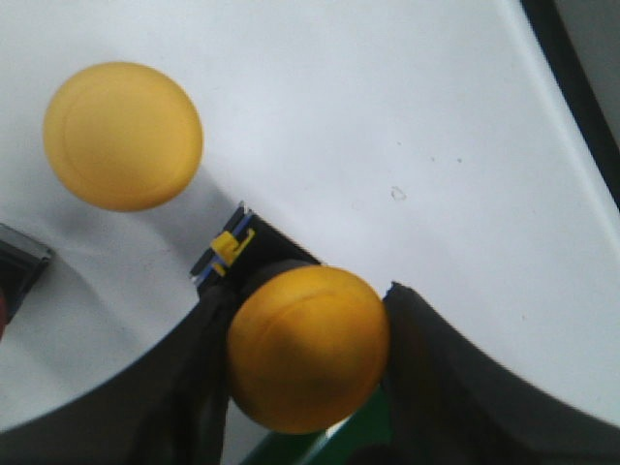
Okay, how far behind the surface at (263, 329) does the surface at (174, 291) sit?
a. 18cm
b. 10cm
Answer: b
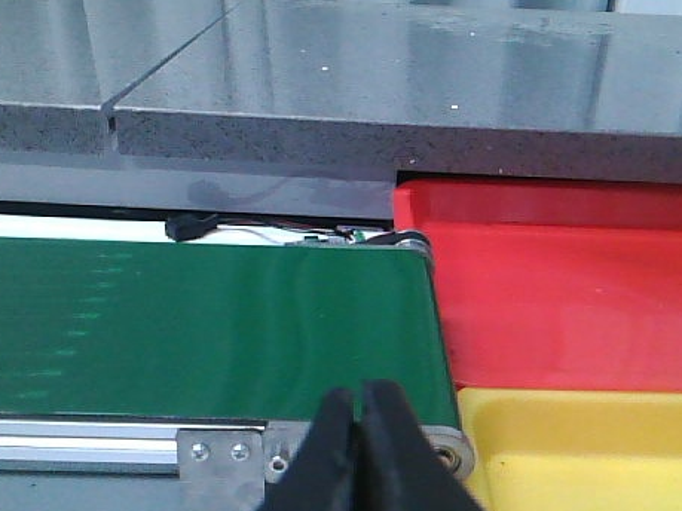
Okay, how far behind the surface at (412, 430) does the surface at (464, 271) sit?
a. 21cm
b. 43cm
Answer: b
